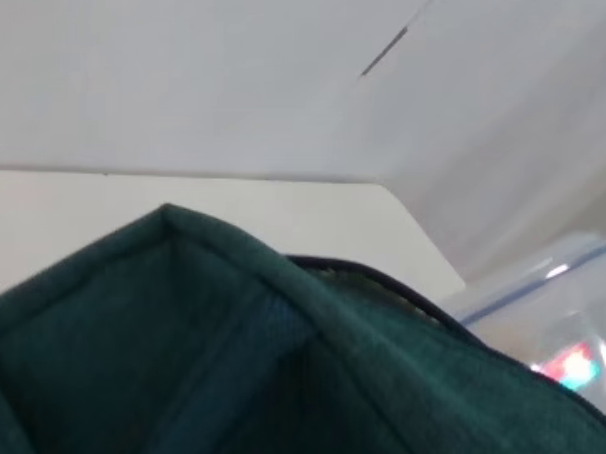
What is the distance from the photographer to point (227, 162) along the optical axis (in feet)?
2.229

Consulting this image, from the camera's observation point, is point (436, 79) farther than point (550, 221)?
No

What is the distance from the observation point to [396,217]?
88.0cm

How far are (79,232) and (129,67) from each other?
90 mm

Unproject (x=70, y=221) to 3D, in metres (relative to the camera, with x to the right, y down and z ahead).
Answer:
(-0.121, -0.003, 0.542)

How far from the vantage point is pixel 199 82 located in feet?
1.869

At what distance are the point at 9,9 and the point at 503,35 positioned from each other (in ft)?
1.456

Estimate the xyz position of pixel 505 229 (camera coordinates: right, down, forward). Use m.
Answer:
(0.280, 0.003, 1.400)

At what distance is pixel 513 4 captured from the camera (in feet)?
2.423

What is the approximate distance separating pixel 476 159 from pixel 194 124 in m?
0.479

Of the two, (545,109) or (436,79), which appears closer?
(436,79)

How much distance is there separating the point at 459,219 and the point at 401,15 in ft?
1.874

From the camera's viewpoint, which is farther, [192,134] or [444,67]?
[444,67]

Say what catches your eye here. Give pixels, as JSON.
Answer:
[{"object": "lunch box", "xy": [588, 356]}]

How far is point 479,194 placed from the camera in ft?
3.762

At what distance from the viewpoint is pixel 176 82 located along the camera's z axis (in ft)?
1.822

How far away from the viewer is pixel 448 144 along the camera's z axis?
0.924 meters

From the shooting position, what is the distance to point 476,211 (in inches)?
47.67
